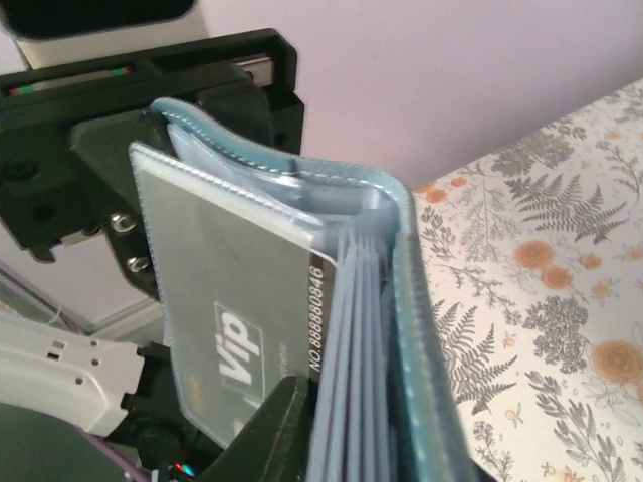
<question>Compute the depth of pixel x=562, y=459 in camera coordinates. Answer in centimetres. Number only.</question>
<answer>33.2</answer>
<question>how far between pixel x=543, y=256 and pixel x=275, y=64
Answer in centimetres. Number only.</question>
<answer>42.2</answer>
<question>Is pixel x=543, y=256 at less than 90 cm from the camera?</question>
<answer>Yes.</answer>
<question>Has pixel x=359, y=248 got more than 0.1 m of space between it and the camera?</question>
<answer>No.</answer>
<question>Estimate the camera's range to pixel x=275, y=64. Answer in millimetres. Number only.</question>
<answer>148</answer>
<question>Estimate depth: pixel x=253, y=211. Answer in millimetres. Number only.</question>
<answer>84</answer>
